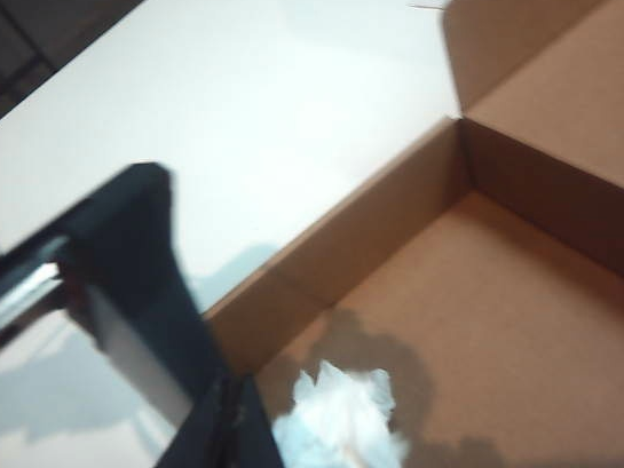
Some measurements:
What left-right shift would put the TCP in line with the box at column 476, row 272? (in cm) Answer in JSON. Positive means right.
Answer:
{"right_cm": 10.9}
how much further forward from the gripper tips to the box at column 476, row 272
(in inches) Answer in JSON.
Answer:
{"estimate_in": 6.1}
